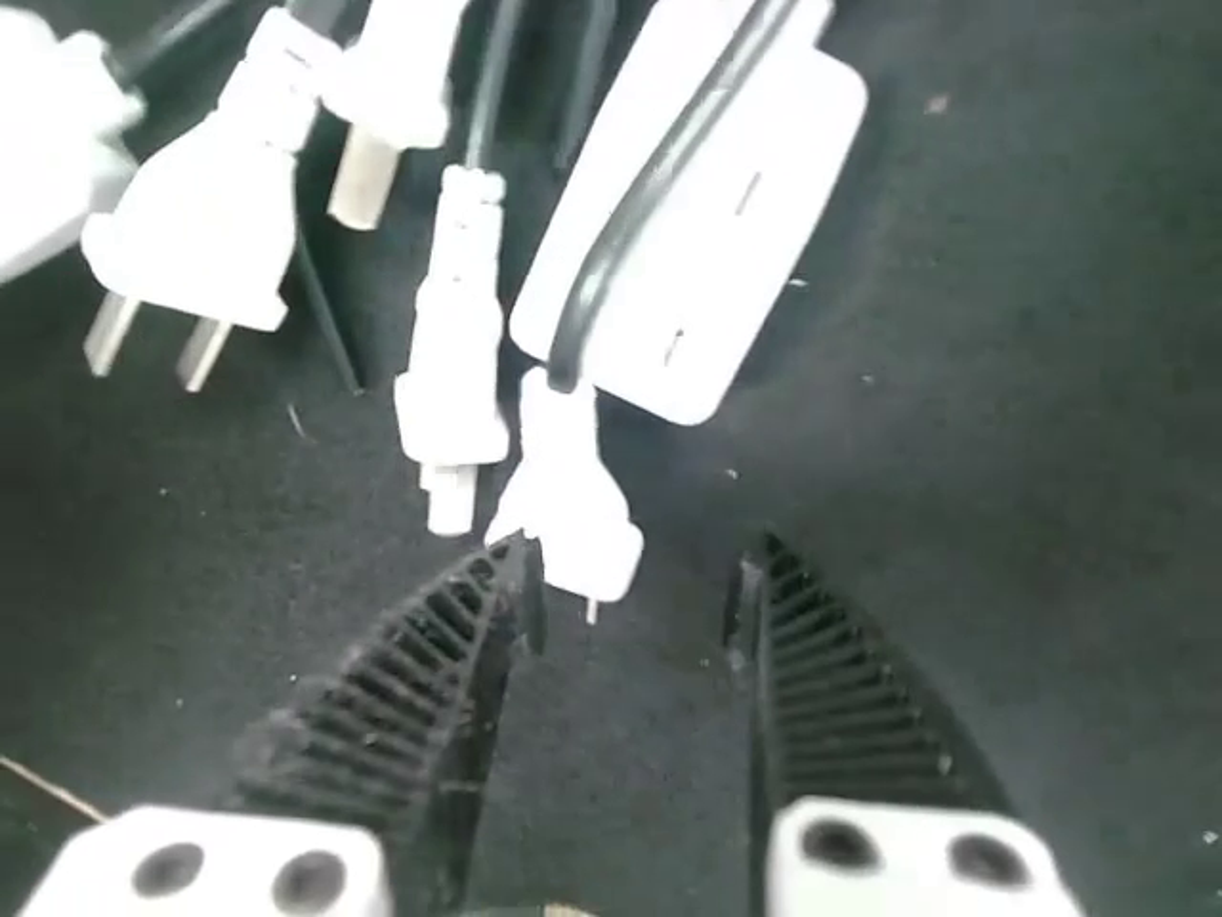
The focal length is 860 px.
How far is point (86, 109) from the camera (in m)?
0.122
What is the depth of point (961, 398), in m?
0.140
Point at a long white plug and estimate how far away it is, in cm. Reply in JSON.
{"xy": [65, 113], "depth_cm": 12.2}
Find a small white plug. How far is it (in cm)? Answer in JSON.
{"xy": [562, 497], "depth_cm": 12.7}
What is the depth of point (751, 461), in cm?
14.5
